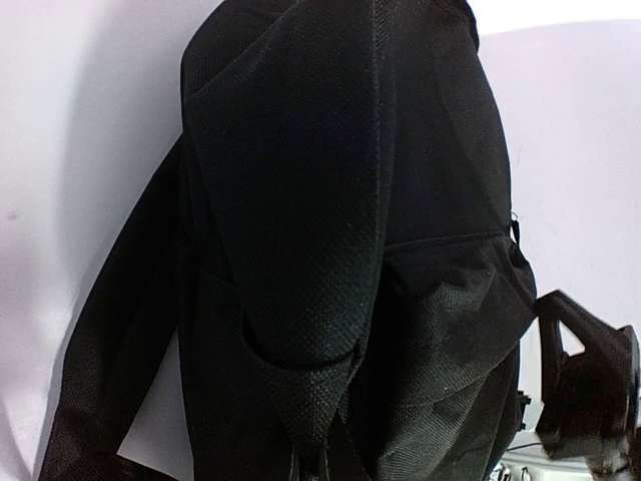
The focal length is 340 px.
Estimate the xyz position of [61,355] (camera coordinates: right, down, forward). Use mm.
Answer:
(-104, 50, 109)

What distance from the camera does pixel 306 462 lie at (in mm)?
67

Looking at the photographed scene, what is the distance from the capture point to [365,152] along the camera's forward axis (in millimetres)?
66

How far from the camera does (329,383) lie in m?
0.068

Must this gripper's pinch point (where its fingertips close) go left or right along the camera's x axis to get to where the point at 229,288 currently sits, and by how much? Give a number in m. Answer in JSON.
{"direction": "left", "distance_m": 0.023}

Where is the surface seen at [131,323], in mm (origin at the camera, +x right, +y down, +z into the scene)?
(-74, 37, 124)

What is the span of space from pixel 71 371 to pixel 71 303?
2.8 cm

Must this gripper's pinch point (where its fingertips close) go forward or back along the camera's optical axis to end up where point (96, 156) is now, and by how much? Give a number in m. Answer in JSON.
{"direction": "forward", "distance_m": 0.031}

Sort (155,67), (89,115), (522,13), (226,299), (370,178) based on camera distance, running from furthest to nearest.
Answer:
(522,13)
(155,67)
(89,115)
(226,299)
(370,178)

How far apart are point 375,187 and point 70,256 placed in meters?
0.123

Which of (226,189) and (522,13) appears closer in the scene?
(226,189)

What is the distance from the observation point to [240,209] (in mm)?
78

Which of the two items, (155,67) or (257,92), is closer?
(257,92)

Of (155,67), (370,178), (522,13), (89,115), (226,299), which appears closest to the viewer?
(370,178)

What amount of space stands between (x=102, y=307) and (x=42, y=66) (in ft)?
0.347

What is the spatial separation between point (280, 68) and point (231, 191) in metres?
0.031

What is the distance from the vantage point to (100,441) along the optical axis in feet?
0.348

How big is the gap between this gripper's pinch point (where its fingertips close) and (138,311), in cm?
8.1

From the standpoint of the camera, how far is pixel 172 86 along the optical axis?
0.154 metres

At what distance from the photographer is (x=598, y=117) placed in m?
0.530

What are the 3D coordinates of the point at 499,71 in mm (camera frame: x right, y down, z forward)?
(443, -384, 661)

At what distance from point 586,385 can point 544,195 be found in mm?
617

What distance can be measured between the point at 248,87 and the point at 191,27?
0.125 meters

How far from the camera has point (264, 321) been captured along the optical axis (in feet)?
0.239

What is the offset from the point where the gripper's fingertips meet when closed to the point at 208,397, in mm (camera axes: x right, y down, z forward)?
(-32, -2, 0)

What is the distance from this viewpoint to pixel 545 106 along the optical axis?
1.987 ft

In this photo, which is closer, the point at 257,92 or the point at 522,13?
the point at 257,92
